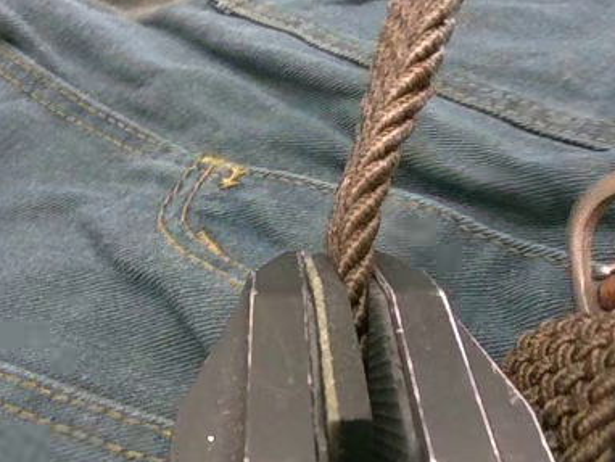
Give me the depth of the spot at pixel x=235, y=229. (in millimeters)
177 millimeters
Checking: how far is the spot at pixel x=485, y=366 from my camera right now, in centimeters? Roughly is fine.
7 centimeters
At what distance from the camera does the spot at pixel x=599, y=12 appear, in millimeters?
249 millimeters
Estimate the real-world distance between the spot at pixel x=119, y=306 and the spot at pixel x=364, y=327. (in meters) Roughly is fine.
0.10 meters
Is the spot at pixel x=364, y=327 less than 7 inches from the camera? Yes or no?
yes
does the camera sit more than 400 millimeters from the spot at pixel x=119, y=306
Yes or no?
no
